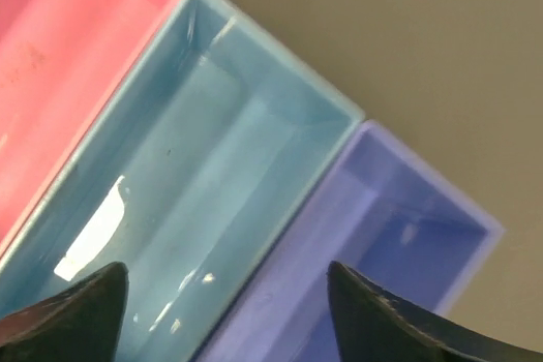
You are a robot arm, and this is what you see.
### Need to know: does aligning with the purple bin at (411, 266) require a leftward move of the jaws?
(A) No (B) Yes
(A)

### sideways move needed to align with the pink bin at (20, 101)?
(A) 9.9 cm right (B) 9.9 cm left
(B)

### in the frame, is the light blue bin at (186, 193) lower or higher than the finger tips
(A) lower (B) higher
(B)

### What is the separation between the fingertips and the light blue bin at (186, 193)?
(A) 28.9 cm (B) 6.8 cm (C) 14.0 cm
(B)

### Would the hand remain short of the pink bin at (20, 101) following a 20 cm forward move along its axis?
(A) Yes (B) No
(B)

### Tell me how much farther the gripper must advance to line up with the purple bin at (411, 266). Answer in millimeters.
24 mm

